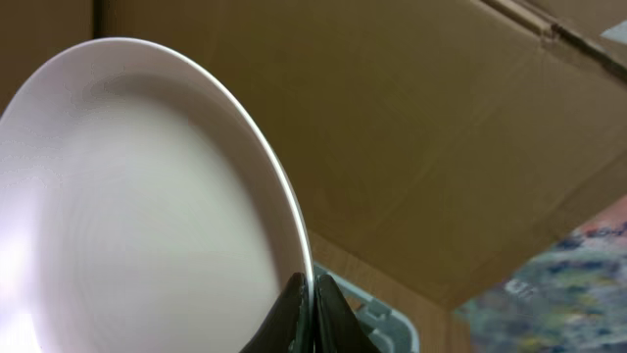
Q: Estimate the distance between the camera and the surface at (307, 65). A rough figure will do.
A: 44 cm from the camera.
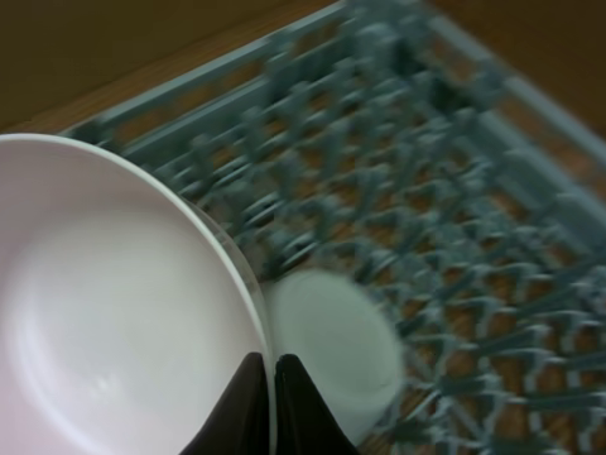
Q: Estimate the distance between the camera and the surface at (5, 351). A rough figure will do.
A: 13 cm from the camera.
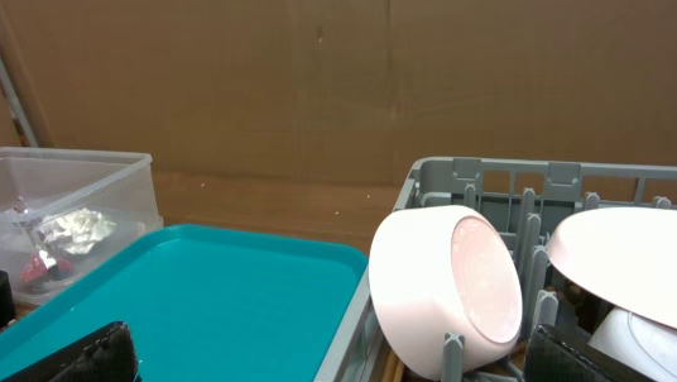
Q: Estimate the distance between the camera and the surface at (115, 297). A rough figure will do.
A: 42 cm from the camera.
